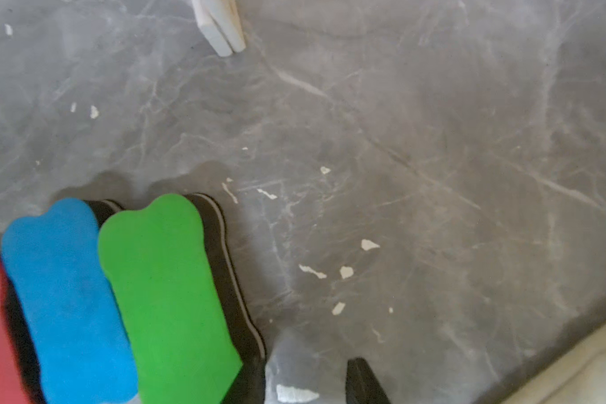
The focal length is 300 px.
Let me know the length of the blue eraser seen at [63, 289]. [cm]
6.6
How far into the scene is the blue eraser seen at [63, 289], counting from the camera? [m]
0.108
